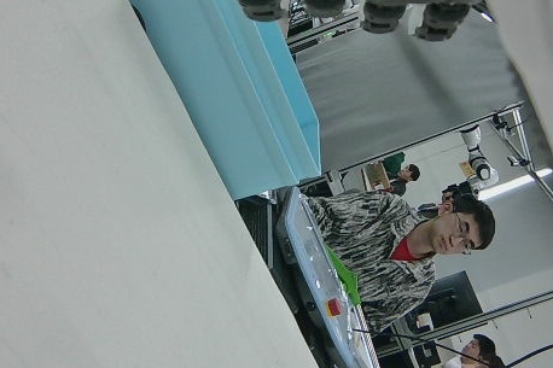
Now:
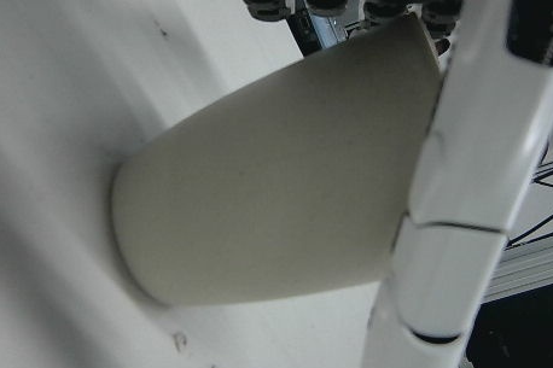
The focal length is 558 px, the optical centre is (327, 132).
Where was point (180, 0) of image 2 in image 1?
[192, 350]
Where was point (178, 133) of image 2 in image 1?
out of view
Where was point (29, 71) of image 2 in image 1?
out of view
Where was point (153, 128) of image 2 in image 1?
out of view
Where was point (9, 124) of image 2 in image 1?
out of view
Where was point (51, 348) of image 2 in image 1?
out of view
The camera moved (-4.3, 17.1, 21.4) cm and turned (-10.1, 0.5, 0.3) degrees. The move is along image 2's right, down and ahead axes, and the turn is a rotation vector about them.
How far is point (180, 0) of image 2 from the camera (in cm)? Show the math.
Match in image 1: (192, 350)
Lens distortion: small
Corrected for the turn = (192, 350) rotated by (10.1, -0.5, -0.3) degrees = (195, 244)
Disparity in y = 244 - 0 = 244 px
Pixels from centre = 244 - 132 = 112 px
Depth = (focal length * move down - pixels from centre * move ahead) / disparity = (558 * 17.1 - 112 * 21.4) / 244 = (9541.8 - 2396.8) / 244 = 7145 / 244 = 29.3 cm
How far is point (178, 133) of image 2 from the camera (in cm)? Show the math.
Match in image 1: out of view, so can't triangulate
Depth by eye: about 16.3 cm
